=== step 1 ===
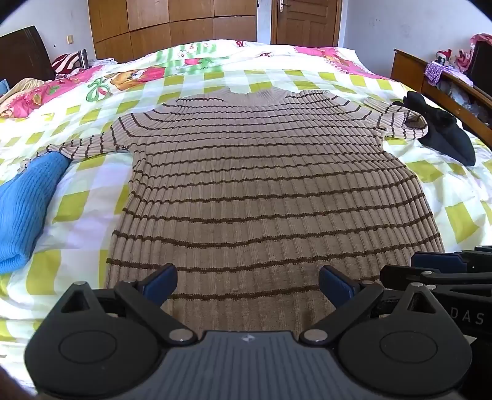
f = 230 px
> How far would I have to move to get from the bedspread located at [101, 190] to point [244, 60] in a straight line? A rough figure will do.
0.57 m
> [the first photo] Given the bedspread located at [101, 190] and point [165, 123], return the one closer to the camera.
the bedspread located at [101, 190]
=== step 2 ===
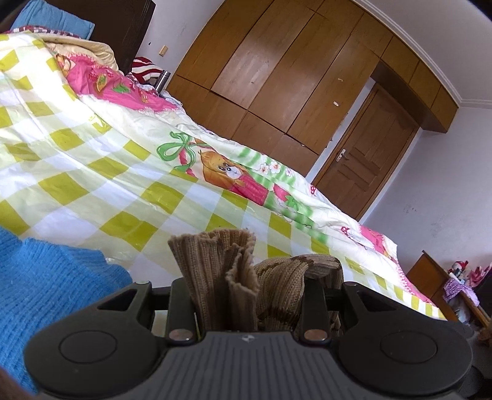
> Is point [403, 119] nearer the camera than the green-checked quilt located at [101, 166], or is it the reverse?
the green-checked quilt located at [101, 166]
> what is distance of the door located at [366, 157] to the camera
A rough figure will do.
2.63 m
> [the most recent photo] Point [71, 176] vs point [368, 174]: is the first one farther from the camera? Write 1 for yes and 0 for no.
0
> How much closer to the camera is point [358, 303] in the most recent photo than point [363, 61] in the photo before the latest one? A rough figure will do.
1.88 m
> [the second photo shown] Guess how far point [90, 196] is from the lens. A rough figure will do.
0.24 m
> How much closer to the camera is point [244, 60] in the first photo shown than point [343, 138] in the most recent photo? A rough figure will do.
1.98 m
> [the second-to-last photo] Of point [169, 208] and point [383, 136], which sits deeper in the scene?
point [383, 136]
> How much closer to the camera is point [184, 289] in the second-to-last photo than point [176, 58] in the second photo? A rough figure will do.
1.55 m
